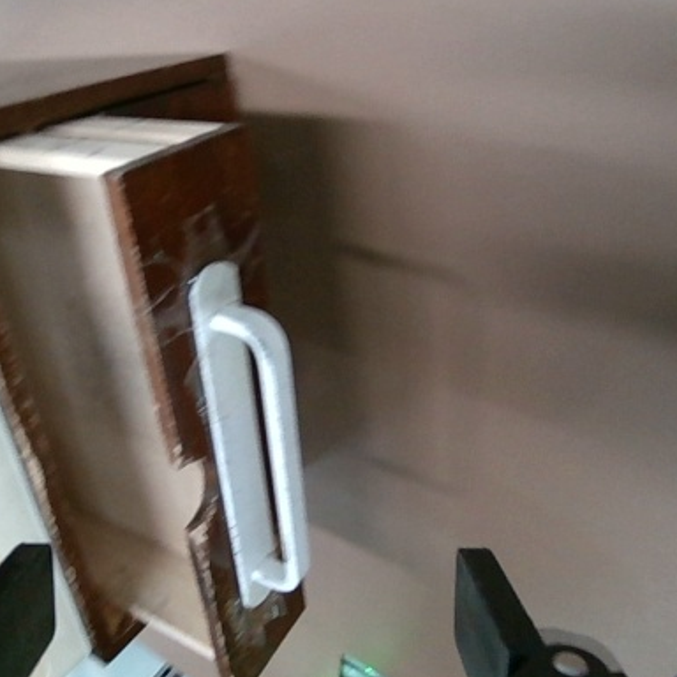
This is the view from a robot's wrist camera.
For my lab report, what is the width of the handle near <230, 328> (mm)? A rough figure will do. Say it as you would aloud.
forty-two millimetres
